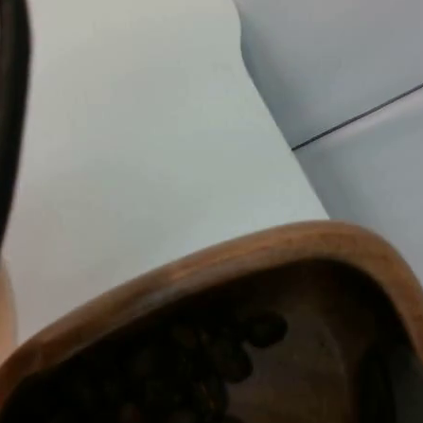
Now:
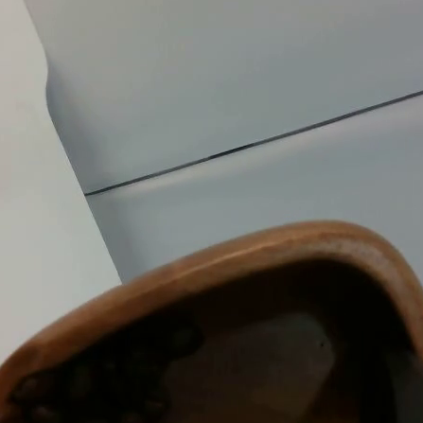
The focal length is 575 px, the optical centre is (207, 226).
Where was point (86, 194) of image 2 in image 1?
[294, 148]
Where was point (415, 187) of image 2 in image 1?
out of view
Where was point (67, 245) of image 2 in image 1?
[275, 201]
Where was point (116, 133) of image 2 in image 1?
[314, 75]
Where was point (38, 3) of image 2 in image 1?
out of view
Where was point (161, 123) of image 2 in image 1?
[362, 52]
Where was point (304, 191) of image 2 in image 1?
out of view
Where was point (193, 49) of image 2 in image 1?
out of view
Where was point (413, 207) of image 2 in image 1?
out of view
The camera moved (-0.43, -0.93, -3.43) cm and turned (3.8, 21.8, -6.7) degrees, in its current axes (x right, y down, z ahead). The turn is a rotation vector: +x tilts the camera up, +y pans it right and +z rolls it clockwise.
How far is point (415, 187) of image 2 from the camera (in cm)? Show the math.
Same point in image 1: out of view, so can't triangulate
Depth by eye: about 51.0 cm
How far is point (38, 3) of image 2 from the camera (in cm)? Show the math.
Same point in image 1: out of view, so can't triangulate
Depth by eye: about 52.8 cm
